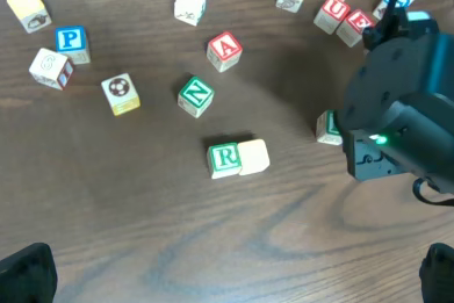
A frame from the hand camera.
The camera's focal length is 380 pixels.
the pale yellow-faced cube at [24, 2] vertical misalignment, end effector frame	2.0 cm up
the pale yellow-faced cube at [24, 2] horizontal side vs hand	left
Euclidean distance to the pale yellow cube at [251, 149] from fingertips	30.8 cm
